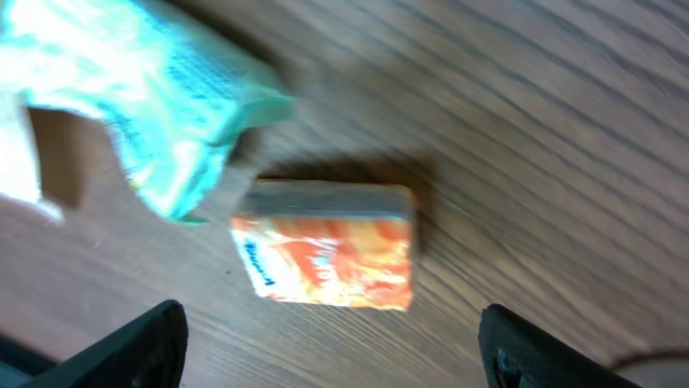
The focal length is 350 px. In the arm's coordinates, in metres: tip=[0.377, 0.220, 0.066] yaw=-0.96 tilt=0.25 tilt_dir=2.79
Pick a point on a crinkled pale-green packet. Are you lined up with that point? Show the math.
Crinkled pale-green packet: pixel (115, 60)
Where the gripper would land: (366, 222)
Error right in the image ≈ -0.088 m
Error up in the image ≈ 0.054 m
Image right, in the arm's axes = (cos(yaw), sin(yaw)) = (cos(-0.96), sin(-0.96)) = (0.574, -0.819)
Image up, in the arm's axes = (-sin(yaw), cos(yaw)) = (0.819, 0.574)
Move = error right * image right + error up * image up = -0.088 * (0.574, -0.819) + 0.054 * (0.819, 0.574) = (-0.006, 0.103) m
Goal = tip + move = (0.377, 0.220) + (-0.006, 0.103) = (0.371, 0.323) m
Length of the move = sqrt((-0.006)^2 + 0.103^2) = 0.103 m
Lined up (within 0.02 m)? 0.103 >= 0.02, so no
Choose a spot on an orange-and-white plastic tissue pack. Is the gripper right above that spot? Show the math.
Orange-and-white plastic tissue pack: pixel (324, 232)
Where the gripper would land: (366, 222)
Error right in the image ≈ -0.015 m
Error up in the image ≈ -0.005 m
Image right, in the arm's axes = (cos(yaw), sin(yaw)) = (cos(-0.96), sin(-0.96)) = (0.574, -0.819)
Image up, in the arm's axes = (-sin(yaw), cos(yaw)) = (0.819, 0.574)
Move = error right * image right + error up * image up = -0.015 * (0.574, -0.819) + (-0.005) * (0.819, 0.574) = (-0.013, 0.009) m
Goal = tip + move = (0.377, 0.220) + (-0.013, 0.009) = (0.364, 0.229) m
Length of the move = sqrt((-0.013)^2 + 0.009^2) = 0.016 m
Lined up (within 0.02 m)? 0.016 < 0.02, so yes
